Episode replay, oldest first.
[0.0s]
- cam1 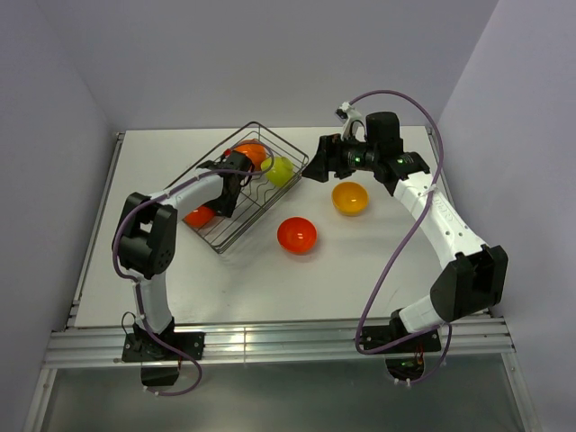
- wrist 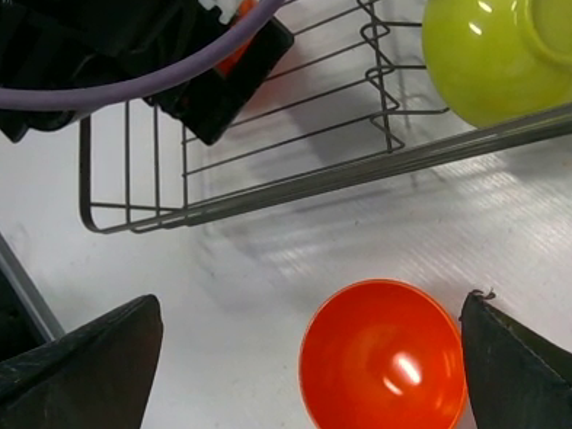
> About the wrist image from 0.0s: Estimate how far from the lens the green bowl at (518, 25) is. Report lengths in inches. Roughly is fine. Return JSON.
{"result_in": 11}
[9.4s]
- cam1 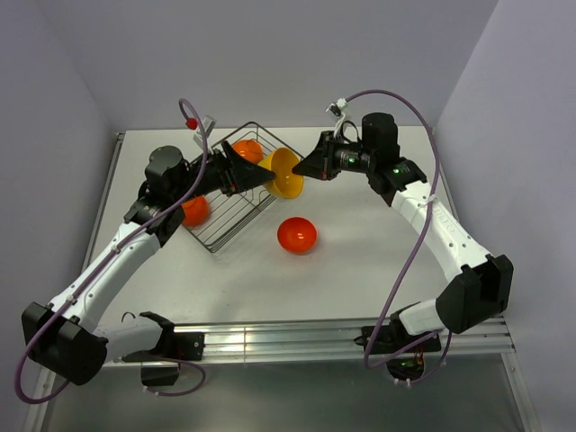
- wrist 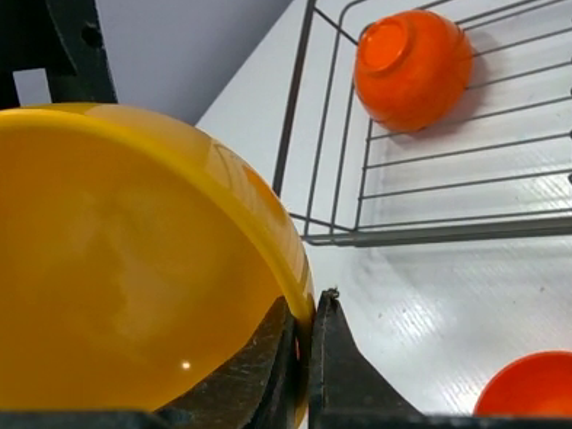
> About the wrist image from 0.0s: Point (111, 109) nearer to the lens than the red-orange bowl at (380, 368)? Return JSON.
{"result": false}
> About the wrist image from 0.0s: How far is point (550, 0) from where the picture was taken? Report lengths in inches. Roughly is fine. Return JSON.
{"result_in": 11}
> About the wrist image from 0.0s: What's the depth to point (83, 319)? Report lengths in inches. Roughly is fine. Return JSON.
{"result_in": 23}
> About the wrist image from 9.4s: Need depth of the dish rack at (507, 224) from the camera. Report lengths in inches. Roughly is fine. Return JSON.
{"result_in": 14}
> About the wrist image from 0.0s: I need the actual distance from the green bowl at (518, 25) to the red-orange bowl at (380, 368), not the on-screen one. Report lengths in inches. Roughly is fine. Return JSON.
{"result_in": 9}
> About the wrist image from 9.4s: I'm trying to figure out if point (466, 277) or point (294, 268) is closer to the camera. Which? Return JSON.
{"result": "point (294, 268)"}
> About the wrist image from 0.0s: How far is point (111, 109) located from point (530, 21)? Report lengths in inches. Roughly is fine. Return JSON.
{"result_in": 18}
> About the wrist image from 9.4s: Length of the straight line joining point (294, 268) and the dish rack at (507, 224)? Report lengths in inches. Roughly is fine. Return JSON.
{"result_in": 11}
